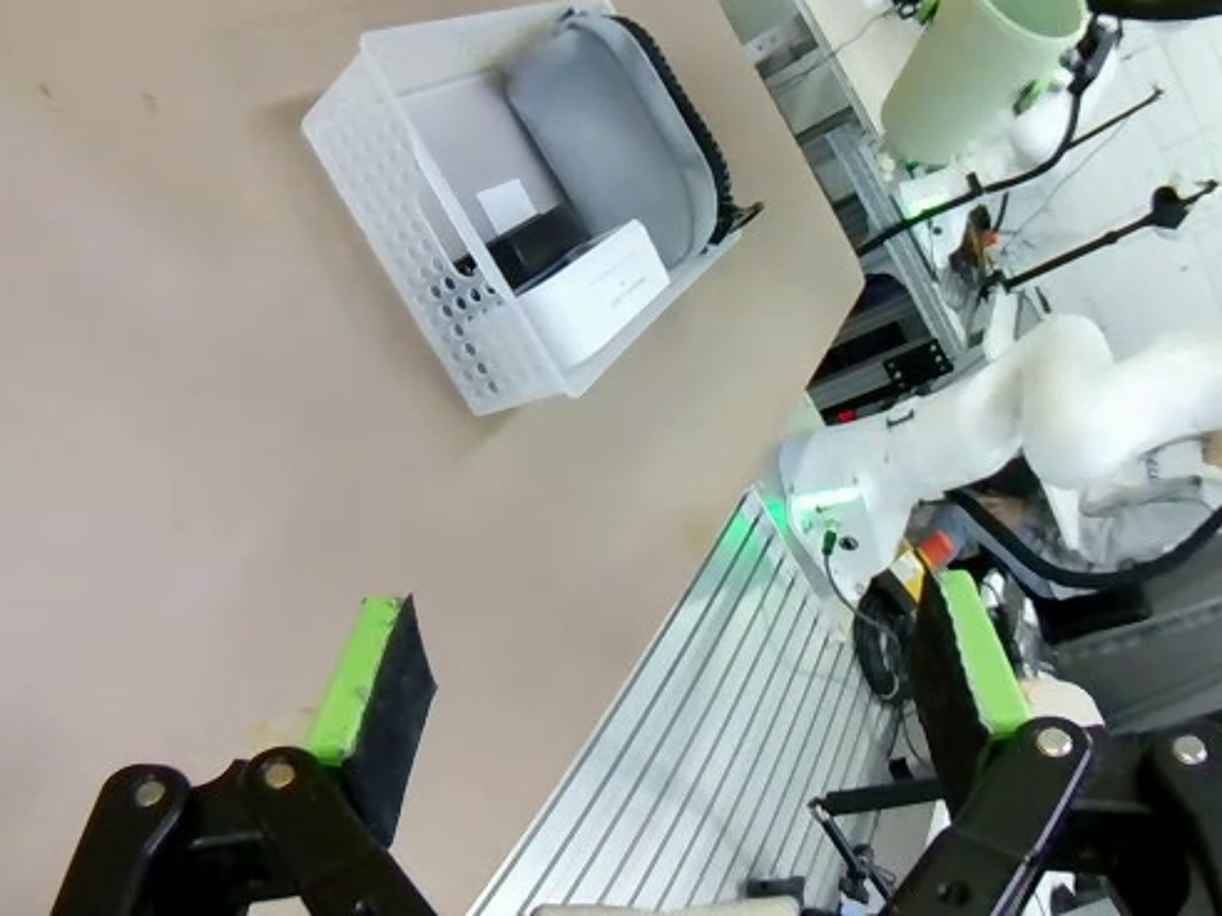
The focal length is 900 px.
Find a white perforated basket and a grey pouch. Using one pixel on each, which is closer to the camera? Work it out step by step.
White perforated basket: at (469, 299), depth ≈ 46.0 cm
Grey pouch: at (630, 150), depth ≈ 61.0 cm
Depths: 46.0 < 61.0
Closer to the camera: white perforated basket
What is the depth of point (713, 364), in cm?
72.0
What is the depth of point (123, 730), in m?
0.29
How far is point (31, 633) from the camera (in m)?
0.27
